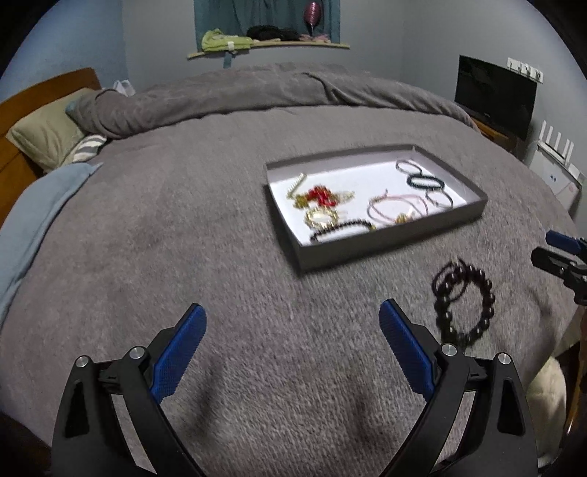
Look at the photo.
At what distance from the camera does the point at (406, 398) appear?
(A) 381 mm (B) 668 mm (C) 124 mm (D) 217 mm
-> C
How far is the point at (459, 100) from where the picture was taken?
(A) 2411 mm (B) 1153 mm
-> B
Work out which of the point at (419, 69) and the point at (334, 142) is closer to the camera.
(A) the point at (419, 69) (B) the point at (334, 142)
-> B
